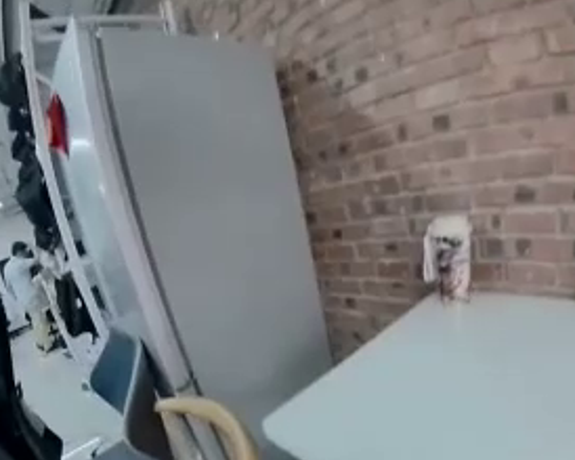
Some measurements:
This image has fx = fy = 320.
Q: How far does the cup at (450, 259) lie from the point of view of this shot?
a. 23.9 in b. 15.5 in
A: a
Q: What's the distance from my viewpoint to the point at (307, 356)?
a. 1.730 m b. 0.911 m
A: b
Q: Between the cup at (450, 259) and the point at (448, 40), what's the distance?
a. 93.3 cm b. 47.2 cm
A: b
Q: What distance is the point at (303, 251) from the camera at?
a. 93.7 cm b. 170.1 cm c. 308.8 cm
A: a
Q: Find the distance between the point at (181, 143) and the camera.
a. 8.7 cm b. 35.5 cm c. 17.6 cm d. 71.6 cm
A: d
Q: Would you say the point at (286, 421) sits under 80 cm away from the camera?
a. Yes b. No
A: a
